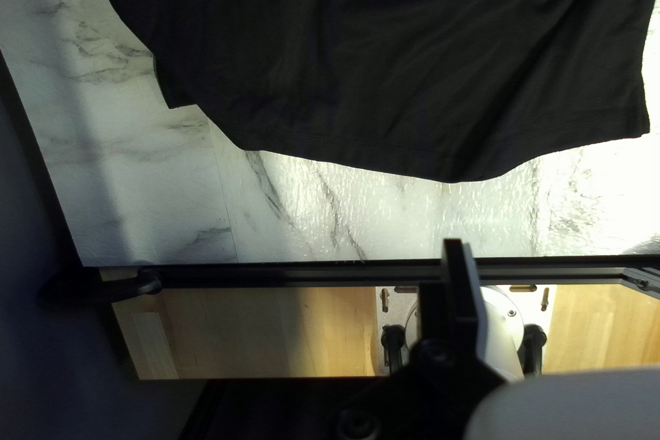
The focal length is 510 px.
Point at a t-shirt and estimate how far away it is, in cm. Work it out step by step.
Location: (430, 89)
Opposite edges: (167, 91), (643, 91)
Size in pixels = 643 - 167 = 476 px
Actual size ≈ 39.2 cm
Depth = focal length * actual size / size in pixels = 510 * 39.2 / 476 = 42.0 cm
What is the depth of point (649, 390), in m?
0.079
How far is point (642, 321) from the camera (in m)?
0.549
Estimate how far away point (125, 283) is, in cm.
48.8
